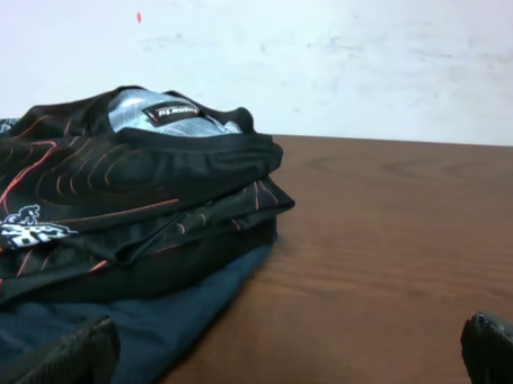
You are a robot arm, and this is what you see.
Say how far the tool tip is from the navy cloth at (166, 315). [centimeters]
17.0
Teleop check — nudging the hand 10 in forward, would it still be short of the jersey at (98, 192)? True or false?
false
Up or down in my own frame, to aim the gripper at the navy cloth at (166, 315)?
down
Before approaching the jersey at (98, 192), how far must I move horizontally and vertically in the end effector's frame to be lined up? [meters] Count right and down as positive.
-0.126, 0.026
